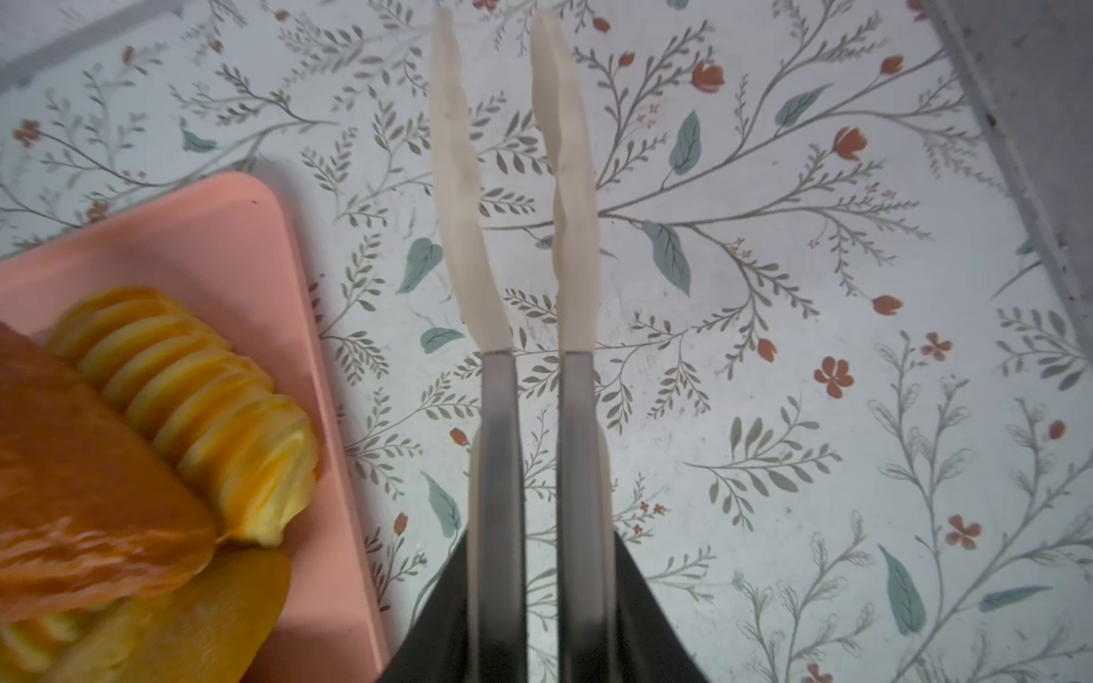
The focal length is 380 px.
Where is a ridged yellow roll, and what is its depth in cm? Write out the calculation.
Location: (191, 392)
Edge pixels: (98, 293), (297, 513)
Apparent size = √((297 − 98)² + (513 − 293)²) = 297 px
True size ≈ 13.7 cm
Distance = focal length × true size ÷ apparent size = 380 × 13.7 ÷ 297 = 17.5 cm
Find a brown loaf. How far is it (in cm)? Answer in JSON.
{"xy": [108, 532], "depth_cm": 13.0}
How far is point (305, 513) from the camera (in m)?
0.195
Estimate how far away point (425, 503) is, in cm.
19.3
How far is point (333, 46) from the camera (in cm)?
22.2
